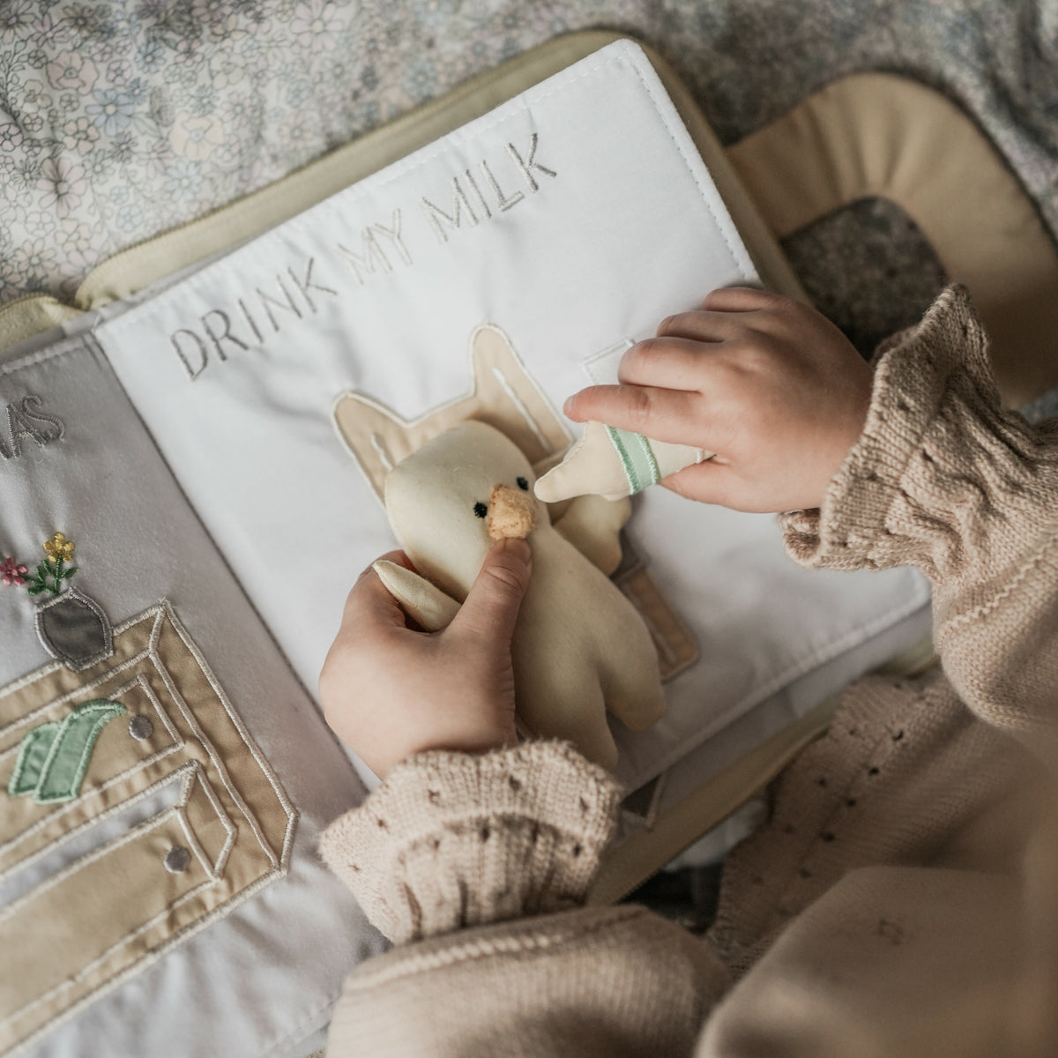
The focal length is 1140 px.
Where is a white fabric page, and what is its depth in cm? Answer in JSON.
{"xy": [402, 328], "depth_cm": 40.0}
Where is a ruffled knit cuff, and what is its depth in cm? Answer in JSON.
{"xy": [475, 839], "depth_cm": 32.4}
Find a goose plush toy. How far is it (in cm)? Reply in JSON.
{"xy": [559, 599], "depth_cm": 36.3}
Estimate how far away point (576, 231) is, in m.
0.391
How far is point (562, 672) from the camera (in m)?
0.355
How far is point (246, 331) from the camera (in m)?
0.400
